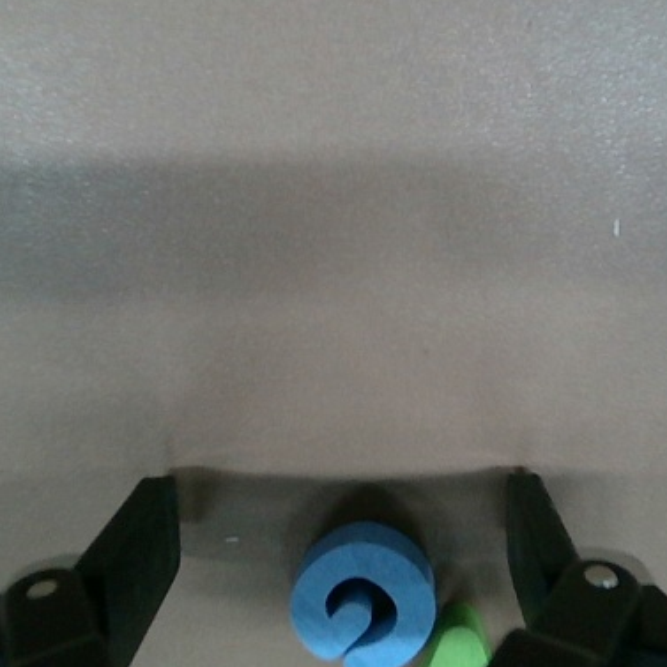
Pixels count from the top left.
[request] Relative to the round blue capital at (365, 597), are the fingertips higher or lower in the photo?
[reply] Higher
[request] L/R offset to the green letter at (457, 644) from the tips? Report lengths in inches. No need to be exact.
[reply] Right 1 in
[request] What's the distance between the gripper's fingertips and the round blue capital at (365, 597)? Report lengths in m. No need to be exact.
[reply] 0.02 m
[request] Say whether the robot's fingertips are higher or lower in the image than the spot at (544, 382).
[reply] Lower
